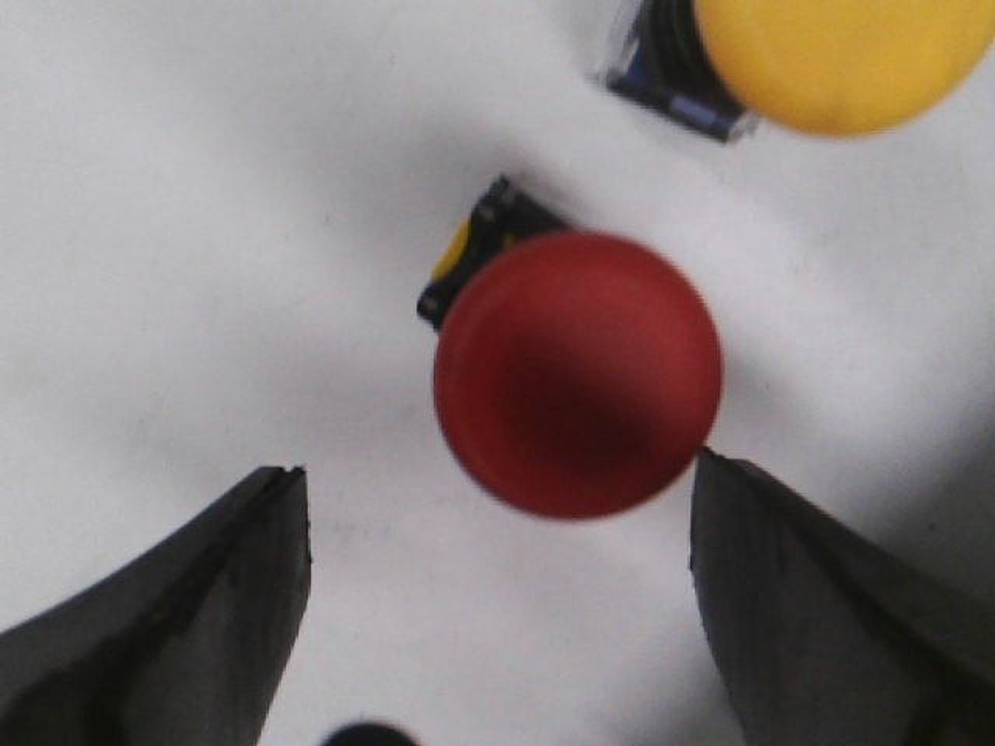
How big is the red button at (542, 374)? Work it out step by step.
True span ~ 3.8 cm
Endpoints: (434, 374), (720, 374)
Apparent span = 720 - 434 = 286 px
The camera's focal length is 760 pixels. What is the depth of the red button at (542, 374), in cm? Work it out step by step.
Distance from the camera = focal length * true span / apparent span = 760 * 3.8 / 286 = 10.1 cm
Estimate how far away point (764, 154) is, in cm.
16.8
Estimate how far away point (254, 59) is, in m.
0.157
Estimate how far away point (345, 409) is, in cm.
17.9
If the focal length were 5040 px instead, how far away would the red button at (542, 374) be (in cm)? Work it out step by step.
Distance from the camera = focal length * true span / apparent span = 5040 * 3.8 / 286 = 67.0 cm
